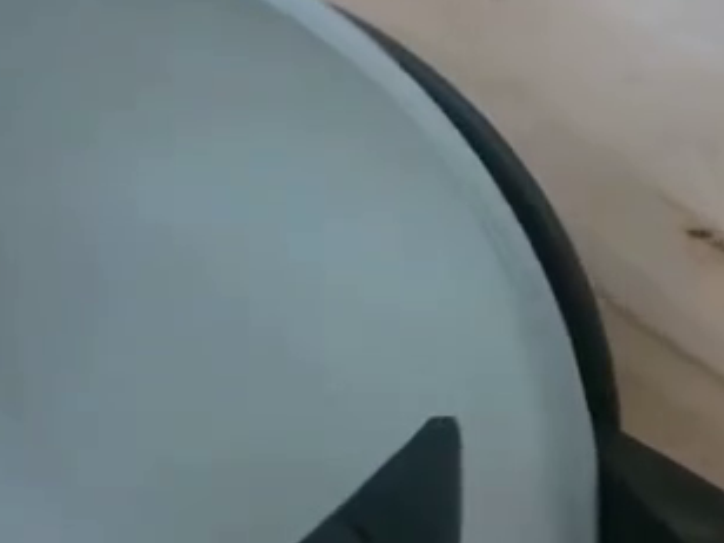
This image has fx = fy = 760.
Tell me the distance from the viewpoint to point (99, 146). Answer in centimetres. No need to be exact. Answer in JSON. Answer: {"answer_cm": 14}
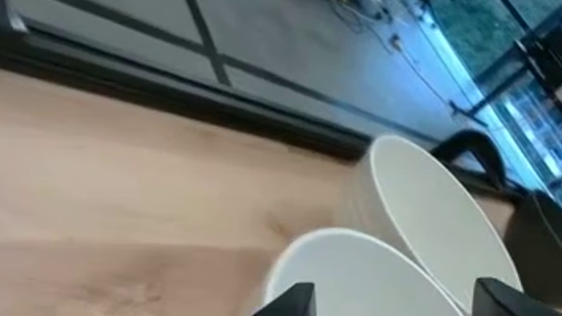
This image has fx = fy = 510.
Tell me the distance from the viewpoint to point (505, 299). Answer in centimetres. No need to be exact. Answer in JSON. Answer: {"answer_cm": 9}
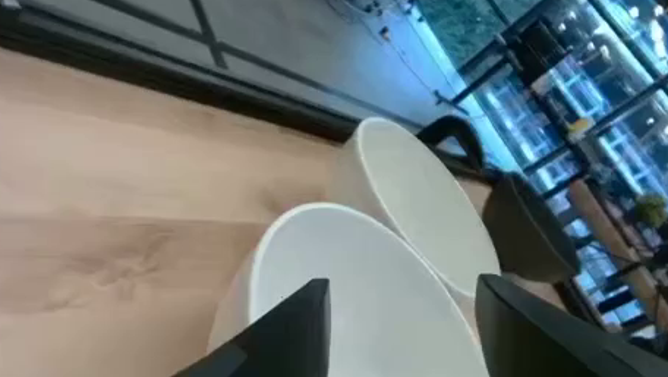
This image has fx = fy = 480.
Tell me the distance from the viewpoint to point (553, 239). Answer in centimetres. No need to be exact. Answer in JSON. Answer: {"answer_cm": 72}
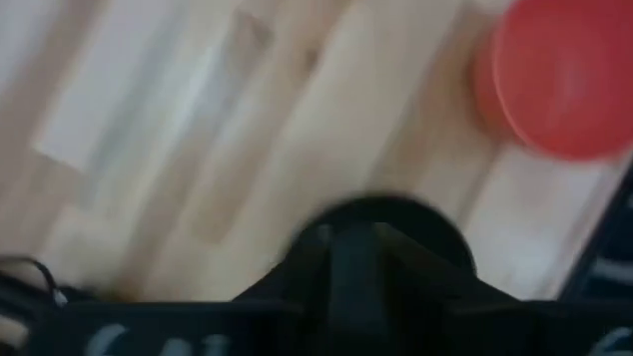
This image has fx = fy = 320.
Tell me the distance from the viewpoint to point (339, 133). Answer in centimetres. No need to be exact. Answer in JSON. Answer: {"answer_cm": 29}
